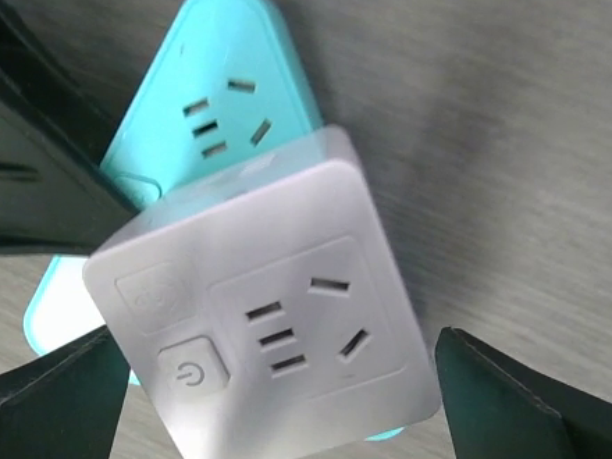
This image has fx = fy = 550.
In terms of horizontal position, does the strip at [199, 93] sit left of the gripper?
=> Yep
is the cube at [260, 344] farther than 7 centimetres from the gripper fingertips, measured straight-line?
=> Nope
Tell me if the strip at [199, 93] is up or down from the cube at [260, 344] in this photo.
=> Up
